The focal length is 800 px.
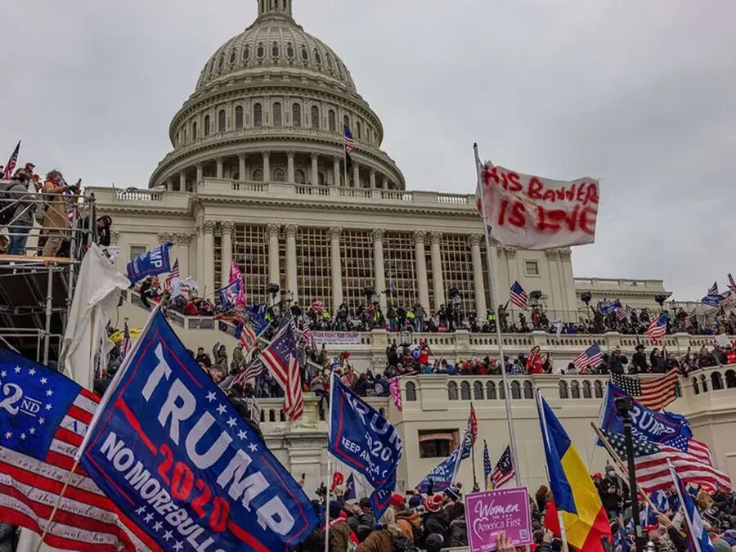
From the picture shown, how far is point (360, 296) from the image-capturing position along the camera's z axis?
53.6 meters

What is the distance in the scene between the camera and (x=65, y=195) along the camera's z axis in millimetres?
13668

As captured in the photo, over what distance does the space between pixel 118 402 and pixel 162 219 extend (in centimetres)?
5142

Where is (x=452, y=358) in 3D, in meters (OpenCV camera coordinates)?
(3.81, 3.72, 36.17)

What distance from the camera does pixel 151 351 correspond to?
5.36 metres

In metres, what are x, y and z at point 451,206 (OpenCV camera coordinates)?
(5.92, -4.96, 57.27)

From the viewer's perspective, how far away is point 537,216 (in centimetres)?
1422

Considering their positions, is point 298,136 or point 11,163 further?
point 298,136

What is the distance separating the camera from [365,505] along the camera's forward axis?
1278cm

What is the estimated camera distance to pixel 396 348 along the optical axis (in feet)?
108

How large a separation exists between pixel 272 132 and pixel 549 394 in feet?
168

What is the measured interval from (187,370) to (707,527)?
8.34 metres

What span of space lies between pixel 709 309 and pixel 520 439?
58.4 metres

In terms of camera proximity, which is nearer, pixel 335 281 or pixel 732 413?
pixel 732 413

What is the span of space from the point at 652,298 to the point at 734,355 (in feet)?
155

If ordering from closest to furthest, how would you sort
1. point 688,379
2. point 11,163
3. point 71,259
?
1. point 71,259
2. point 11,163
3. point 688,379

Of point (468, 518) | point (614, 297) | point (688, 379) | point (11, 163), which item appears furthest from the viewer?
point (614, 297)

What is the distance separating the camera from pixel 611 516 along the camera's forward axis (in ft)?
53.5

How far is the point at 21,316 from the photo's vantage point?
16.5 m

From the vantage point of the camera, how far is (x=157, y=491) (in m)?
5.18

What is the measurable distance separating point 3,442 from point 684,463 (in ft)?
33.9

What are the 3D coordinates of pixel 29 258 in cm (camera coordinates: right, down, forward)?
(-538, -29, 1287)

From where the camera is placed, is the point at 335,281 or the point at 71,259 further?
the point at 335,281
